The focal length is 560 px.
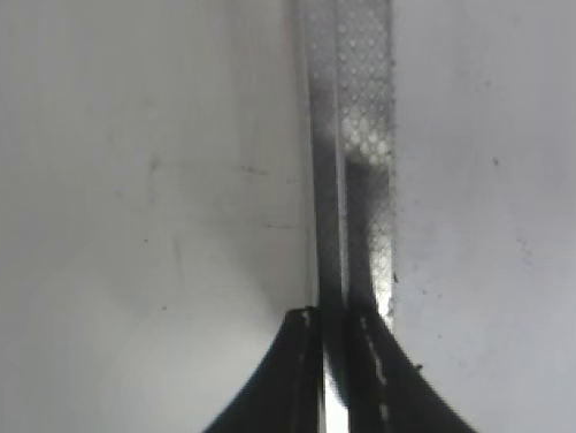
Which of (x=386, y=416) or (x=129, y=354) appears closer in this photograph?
(x=386, y=416)

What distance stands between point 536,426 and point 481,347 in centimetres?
2.8

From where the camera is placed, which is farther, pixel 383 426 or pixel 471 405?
pixel 471 405

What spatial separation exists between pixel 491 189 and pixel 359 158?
2.7 cm

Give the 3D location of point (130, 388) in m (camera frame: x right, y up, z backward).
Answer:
(-0.034, -0.037, -0.127)

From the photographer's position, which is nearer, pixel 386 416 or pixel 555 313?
pixel 386 416

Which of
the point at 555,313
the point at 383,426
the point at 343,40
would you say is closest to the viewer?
the point at 383,426

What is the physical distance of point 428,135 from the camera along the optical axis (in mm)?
104

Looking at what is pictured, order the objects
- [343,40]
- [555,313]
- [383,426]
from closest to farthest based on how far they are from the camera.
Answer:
[383,426], [343,40], [555,313]

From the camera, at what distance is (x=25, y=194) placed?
11.2cm

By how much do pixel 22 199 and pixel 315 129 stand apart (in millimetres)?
59

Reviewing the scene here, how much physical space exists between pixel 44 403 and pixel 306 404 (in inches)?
2.86

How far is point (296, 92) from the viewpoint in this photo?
0.335 ft

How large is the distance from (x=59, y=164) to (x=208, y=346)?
4.8 centimetres

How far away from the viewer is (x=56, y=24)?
0.103m

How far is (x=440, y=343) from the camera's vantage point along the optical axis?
0.120 m

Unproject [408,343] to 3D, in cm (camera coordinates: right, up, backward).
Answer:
(2.5, -2.7, -11.9)

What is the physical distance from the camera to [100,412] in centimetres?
12.9

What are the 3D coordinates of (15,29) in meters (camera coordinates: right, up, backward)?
(-0.048, 0.033, -0.103)

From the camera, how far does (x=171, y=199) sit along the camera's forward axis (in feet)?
0.365

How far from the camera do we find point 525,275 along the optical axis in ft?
0.380

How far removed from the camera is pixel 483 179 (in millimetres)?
108

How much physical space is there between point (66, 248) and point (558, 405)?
0.113m
